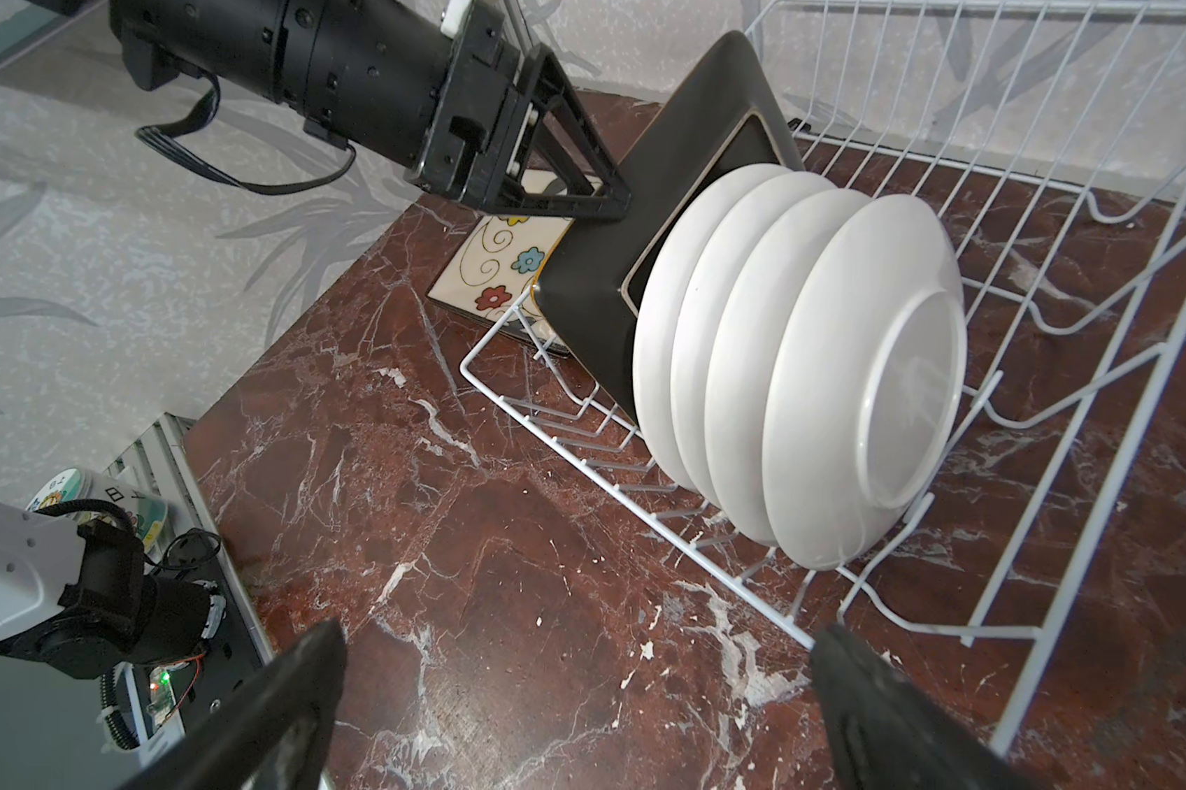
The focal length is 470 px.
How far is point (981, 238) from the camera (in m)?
0.392
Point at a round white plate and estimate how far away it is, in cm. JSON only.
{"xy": [870, 363], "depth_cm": 21.5}
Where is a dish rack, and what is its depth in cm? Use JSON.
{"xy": [1066, 77], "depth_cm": 38.1}
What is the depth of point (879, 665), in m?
0.077
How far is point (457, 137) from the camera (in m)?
0.187
